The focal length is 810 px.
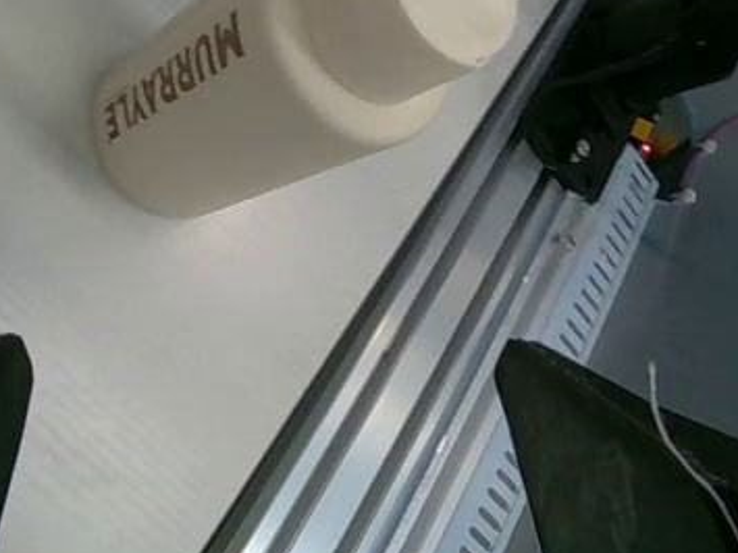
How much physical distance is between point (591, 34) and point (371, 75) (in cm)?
33.1

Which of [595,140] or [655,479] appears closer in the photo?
[655,479]

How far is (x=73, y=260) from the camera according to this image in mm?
284

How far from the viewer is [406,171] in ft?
1.31

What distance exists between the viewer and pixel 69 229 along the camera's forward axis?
28.4 cm

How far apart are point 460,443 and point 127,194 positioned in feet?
0.67

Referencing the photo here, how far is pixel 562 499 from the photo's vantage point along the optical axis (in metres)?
0.13

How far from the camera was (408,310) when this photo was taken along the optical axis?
15.34 inches

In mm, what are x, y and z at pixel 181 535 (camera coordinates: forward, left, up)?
(300, 70, -97)

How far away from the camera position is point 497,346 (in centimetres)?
42.7

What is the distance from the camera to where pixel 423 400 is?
0.39 metres

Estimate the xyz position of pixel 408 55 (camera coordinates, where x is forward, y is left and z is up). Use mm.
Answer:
(197, -9, 54)

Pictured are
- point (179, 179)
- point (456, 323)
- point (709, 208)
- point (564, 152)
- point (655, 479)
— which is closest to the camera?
point (655, 479)

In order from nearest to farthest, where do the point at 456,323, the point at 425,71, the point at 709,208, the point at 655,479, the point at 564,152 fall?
the point at 655,479, the point at 425,71, the point at 456,323, the point at 564,152, the point at 709,208

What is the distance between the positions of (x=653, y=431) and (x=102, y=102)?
0.783ft

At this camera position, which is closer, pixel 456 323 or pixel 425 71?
pixel 425 71

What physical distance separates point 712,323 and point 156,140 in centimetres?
43.3

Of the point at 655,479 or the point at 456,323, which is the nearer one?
the point at 655,479

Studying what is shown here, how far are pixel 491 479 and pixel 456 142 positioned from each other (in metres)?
0.17

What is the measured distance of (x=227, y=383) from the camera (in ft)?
1.05

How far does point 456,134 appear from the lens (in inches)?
16.79

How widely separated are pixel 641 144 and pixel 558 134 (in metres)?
0.10

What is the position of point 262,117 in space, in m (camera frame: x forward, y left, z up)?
(0.223, 0.030, 0.044)
